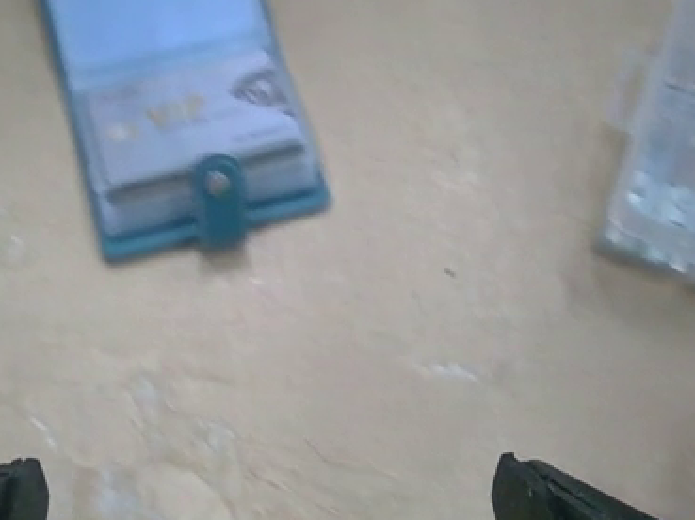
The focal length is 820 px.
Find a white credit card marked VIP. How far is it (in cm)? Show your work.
Location: (210, 110)
Edges: (91, 143), (287, 96)
Apparent span = sqrt((287 - 91)**2 + (143 - 96)**2) = 202 px
True span ~ 9.0 cm
Depth = focal length * true span / apparent span = 820 * 9.0 / 202 = 36.5 cm
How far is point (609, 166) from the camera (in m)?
0.383
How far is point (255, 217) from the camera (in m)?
0.362
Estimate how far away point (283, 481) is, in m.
0.332
